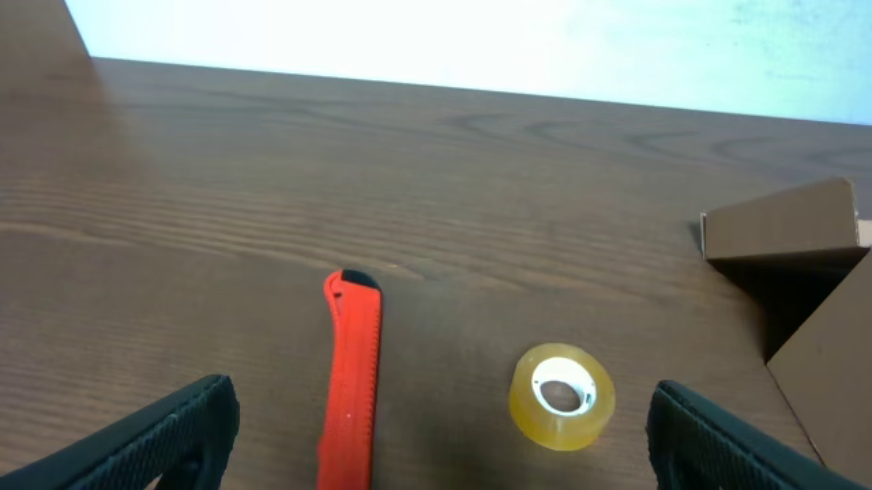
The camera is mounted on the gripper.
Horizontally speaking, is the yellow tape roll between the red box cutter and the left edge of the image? no
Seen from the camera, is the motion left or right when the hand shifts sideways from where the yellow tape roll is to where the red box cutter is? left
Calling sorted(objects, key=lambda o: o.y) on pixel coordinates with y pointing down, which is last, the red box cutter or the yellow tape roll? the yellow tape roll
